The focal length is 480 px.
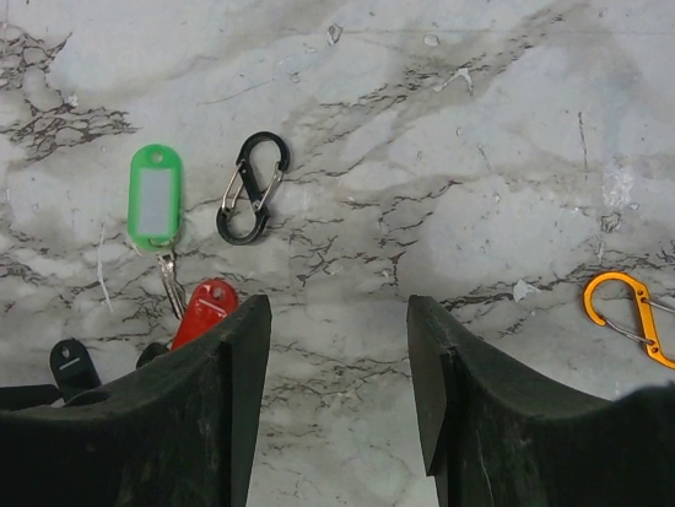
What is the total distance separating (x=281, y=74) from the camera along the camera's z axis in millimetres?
211

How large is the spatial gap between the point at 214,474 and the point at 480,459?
0.162ft

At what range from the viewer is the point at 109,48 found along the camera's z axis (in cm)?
23.0

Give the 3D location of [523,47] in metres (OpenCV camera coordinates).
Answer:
(0.074, -0.082, 0.187)

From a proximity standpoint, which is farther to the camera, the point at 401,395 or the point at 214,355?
the point at 401,395

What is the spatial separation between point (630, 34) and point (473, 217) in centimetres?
9.2

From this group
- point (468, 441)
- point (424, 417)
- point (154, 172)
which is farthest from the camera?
point (154, 172)

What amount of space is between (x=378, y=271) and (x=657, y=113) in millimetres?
125

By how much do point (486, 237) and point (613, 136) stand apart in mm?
62

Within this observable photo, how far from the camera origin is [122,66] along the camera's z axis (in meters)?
0.23

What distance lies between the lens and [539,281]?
0.19 metres

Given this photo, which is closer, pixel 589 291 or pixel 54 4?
pixel 589 291

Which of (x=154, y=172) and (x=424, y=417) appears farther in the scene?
(x=154, y=172)

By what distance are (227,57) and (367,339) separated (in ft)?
0.46

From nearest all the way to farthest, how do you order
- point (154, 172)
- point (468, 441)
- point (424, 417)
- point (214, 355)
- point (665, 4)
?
1. point (468, 441)
2. point (214, 355)
3. point (424, 417)
4. point (665, 4)
5. point (154, 172)

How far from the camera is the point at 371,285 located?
208mm

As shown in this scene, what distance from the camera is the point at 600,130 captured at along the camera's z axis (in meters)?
0.18

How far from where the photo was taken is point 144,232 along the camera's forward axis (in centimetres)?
22.1

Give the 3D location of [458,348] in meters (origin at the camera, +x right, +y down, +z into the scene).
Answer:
(0.025, 0.019, 0.097)

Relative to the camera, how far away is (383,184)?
0.20 m

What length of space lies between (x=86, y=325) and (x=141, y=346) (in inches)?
1.24

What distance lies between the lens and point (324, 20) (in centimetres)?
20.5

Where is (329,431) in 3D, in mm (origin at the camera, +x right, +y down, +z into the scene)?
(-3, 79, 216)
